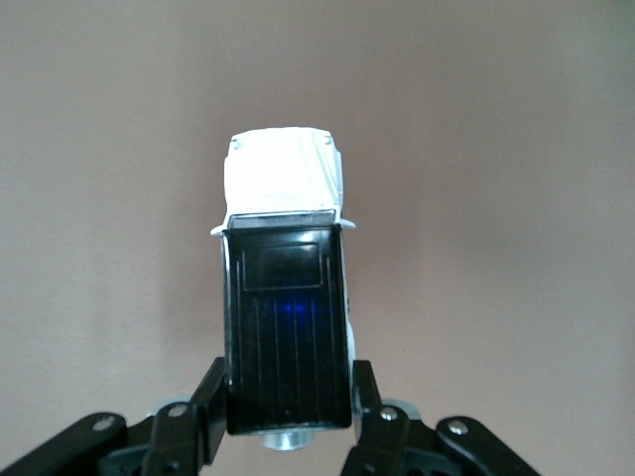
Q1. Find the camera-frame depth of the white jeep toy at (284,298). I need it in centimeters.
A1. approx. 12.9 cm

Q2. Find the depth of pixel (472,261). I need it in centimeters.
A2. approx. 25.2 cm

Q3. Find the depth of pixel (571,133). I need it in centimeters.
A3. approx. 27.4 cm

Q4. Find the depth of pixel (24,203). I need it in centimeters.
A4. approx. 18.9 cm

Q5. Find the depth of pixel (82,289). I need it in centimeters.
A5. approx. 19.5 cm

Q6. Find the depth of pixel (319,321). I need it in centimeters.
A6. approx. 12.9 cm

